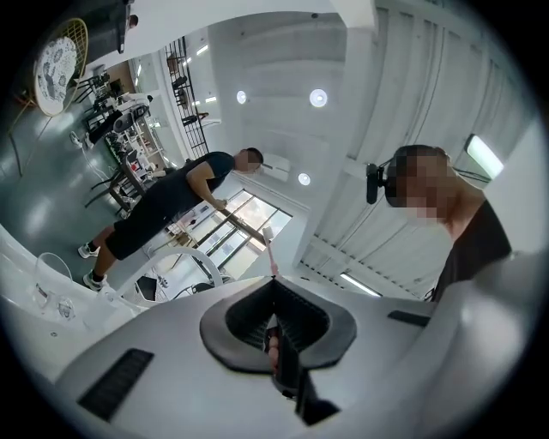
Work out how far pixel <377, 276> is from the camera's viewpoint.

2.29 meters.

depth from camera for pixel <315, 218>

2.23 meters.

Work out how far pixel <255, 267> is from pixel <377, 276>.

3.60 meters.

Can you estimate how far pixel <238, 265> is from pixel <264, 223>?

2.16 meters.

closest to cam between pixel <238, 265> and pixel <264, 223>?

Pixel <238, 265>.

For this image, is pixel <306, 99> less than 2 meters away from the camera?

No.

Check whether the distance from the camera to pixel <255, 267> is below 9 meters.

Yes.

